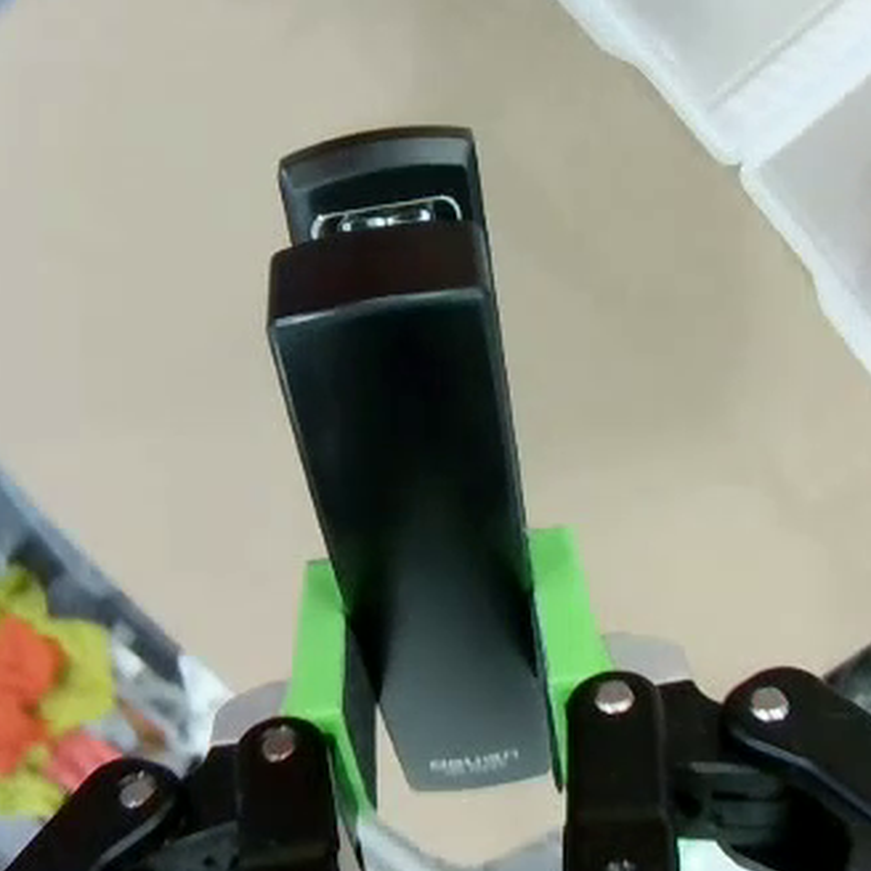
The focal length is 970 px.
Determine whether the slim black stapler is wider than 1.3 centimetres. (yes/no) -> Yes.
